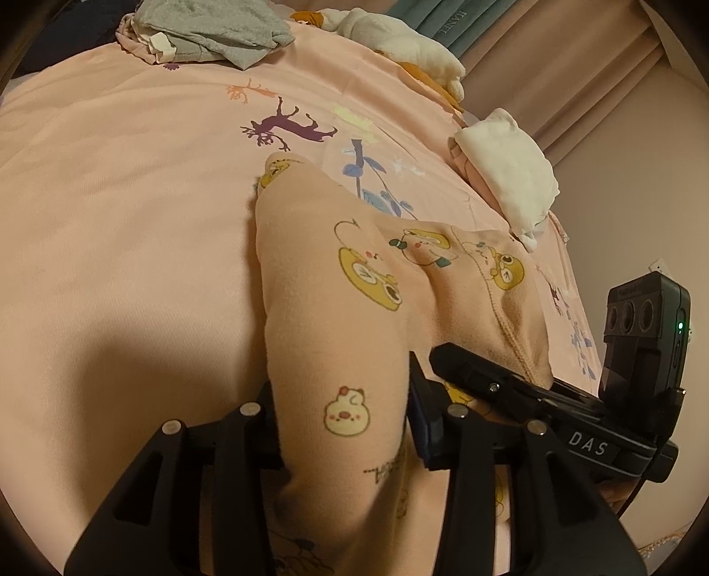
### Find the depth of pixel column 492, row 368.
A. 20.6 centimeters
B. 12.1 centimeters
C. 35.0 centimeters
B

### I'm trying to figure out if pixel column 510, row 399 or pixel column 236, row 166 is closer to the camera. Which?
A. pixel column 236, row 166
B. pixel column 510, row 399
B

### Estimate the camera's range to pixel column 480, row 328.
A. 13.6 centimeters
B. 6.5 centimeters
A

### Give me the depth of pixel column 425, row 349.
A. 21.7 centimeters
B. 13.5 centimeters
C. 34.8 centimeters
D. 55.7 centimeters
B

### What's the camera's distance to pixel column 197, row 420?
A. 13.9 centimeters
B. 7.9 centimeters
B

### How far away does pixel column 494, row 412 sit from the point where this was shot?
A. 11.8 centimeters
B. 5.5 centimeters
A

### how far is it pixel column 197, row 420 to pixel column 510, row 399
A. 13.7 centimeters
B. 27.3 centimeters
A

